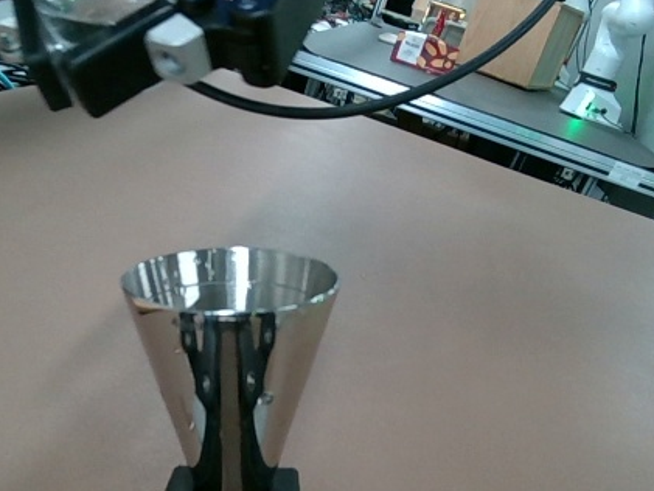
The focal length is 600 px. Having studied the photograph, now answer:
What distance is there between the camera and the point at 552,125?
6.417 feet

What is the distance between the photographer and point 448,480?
346 mm

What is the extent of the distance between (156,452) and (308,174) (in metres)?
0.516

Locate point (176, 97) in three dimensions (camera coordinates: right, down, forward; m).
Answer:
(-0.231, -0.226, 0.914)

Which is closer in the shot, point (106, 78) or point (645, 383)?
point (106, 78)

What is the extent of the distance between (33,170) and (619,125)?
229.9cm

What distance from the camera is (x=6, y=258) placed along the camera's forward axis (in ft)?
1.315

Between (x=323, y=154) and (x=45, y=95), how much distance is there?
669mm

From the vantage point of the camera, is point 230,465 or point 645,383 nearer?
point 230,465

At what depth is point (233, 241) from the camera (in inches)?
21.00

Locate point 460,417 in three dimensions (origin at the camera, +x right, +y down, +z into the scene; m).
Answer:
(0.089, 0.115, 0.406)

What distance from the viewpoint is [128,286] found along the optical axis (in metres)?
0.123

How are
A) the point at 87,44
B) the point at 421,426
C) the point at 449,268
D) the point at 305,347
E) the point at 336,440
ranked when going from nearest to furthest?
1. the point at 305,347
2. the point at 87,44
3. the point at 336,440
4. the point at 421,426
5. the point at 449,268

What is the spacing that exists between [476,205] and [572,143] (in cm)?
104.9

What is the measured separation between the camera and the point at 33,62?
0.663 feet

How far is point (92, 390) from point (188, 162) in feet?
1.321

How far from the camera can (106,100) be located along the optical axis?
205mm

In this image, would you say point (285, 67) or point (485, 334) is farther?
point (485, 334)

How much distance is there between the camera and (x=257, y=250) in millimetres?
145

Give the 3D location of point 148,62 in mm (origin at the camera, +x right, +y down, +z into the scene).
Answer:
(-62, -63, 206)

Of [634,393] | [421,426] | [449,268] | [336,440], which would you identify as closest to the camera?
[336,440]

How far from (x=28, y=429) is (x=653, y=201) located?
1901 millimetres

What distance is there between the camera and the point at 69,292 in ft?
1.276
